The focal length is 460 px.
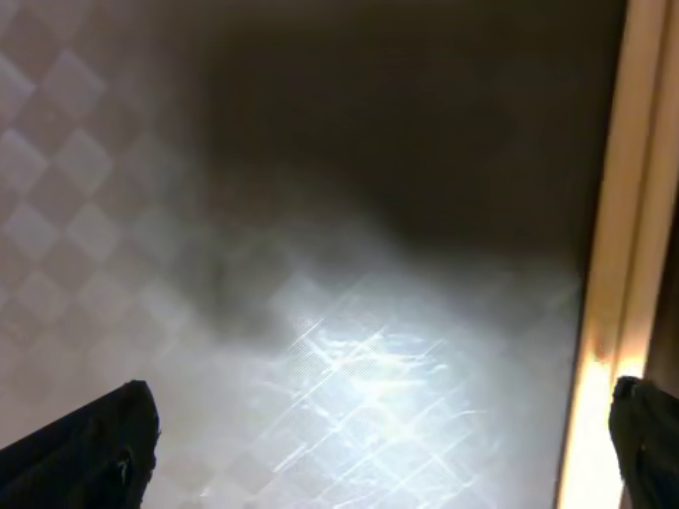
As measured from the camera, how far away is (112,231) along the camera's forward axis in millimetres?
123

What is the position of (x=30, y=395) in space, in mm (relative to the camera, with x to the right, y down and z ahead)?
(-90, 41, 141)

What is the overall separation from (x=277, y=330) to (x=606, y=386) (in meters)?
0.086

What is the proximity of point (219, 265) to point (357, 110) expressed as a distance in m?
0.052

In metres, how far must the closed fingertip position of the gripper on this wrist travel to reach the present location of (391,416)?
0.033

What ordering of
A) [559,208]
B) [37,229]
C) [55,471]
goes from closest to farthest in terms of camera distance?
[55,471], [559,208], [37,229]

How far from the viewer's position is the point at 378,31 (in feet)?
0.332

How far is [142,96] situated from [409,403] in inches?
4.06

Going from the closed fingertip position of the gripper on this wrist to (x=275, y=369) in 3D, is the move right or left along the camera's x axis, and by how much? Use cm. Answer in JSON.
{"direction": "left", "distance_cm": 2.4}

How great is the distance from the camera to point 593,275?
4.16 inches

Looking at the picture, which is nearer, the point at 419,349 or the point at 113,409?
the point at 113,409

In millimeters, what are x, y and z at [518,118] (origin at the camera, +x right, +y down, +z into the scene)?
(41, -31, 101)

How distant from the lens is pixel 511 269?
11.0cm

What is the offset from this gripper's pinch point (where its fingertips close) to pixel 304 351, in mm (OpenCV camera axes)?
(-16, -9, 29)

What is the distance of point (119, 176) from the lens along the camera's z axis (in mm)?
119

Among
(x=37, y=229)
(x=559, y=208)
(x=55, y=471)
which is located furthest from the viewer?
(x=37, y=229)

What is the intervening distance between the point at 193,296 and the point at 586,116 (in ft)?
0.349

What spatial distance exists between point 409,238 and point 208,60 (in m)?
0.063

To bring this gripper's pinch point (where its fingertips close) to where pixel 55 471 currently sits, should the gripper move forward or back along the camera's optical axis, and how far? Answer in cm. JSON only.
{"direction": "back", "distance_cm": 2.1}

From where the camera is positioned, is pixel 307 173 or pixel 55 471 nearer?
pixel 55 471

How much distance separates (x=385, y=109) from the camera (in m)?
0.105

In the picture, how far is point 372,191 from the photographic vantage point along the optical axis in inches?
4.35

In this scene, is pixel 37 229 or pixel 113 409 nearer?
pixel 113 409

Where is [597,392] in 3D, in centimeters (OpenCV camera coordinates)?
(6.6, 3.5, 11.2)

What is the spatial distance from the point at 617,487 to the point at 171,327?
0.127 meters

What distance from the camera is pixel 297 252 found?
0.117 metres

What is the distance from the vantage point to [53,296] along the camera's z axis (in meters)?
0.131
